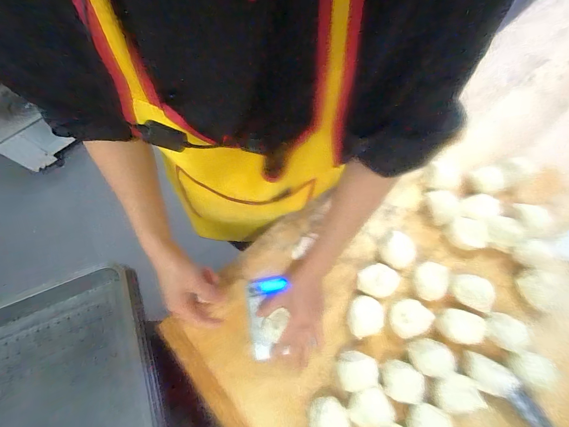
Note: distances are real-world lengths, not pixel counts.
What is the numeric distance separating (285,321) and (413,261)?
0.26 m

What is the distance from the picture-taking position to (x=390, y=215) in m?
0.51

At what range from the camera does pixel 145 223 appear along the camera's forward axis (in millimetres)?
360

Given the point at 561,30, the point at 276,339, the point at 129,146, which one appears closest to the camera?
the point at 129,146

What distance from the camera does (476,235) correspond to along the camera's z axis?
0.48m

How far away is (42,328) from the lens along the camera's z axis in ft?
1.62

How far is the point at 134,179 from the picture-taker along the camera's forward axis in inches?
13.99

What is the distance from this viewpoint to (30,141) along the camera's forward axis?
4.635 feet

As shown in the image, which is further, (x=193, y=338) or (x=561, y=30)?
(x=561, y=30)

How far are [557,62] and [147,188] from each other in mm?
1008

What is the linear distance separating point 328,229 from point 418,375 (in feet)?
0.85

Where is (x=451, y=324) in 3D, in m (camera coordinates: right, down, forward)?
(0.275, 0.184, 0.431)

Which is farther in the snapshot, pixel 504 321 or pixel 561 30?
pixel 561 30

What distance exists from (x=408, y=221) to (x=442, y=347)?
0.22 m

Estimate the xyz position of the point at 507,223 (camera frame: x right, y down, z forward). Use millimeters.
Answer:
(414, 18, 486)

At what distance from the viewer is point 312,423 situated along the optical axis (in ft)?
1.25

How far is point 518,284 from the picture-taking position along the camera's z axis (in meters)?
0.45

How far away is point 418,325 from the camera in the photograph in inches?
16.64

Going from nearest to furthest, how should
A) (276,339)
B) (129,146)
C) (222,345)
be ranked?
(129,146), (276,339), (222,345)

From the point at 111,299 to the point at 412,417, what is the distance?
556 millimetres

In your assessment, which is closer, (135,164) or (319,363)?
(135,164)

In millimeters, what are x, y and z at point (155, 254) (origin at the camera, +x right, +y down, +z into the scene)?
(-179, 57, 361)

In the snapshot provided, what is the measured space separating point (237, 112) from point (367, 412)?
0.45m
